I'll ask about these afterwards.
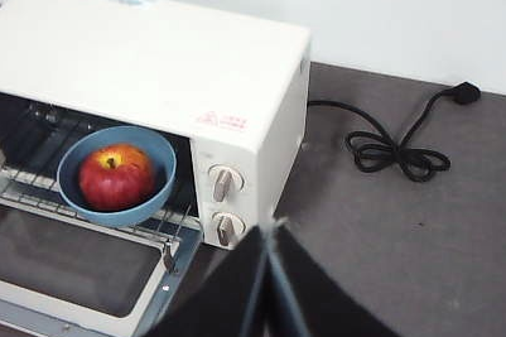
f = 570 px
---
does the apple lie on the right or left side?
Left.
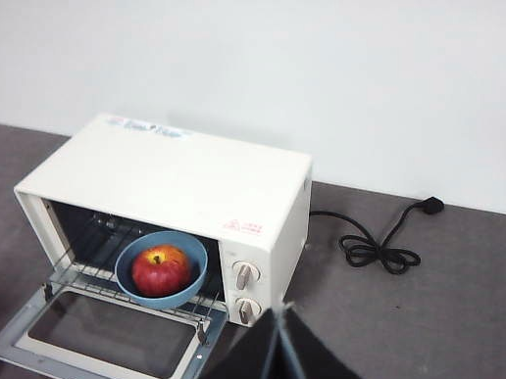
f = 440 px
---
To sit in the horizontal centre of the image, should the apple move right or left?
Right.
